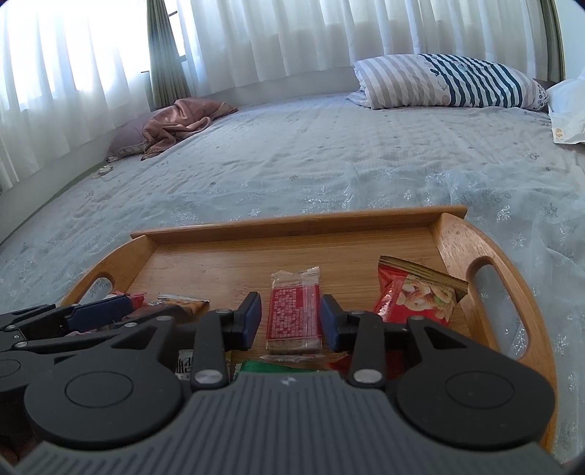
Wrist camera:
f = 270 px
depth to the spot at (x=457, y=272) (millimetres):
177
estimated depth of the spot at (x=319, y=167) (millimetres):
423
the spot at (x=296, y=379) distance from viewpoint (millimetres):
57
sensor-to-spot at (x=480, y=82) distance (millimetres):
763
